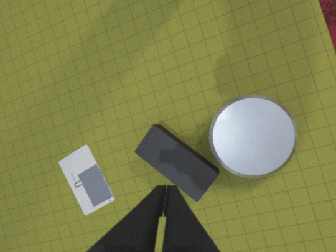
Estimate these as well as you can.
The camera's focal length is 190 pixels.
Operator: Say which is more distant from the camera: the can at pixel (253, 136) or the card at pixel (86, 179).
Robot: The card.
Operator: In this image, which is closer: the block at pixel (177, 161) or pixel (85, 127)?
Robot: The block at pixel (177, 161).
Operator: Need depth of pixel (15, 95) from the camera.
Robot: 303 millimeters.
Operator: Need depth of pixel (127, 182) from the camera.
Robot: 258 millimeters.
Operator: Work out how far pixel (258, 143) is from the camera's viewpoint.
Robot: 184 millimeters.
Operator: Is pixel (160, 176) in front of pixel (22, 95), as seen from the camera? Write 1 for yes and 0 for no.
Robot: 1
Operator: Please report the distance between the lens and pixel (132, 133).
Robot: 255 millimeters.
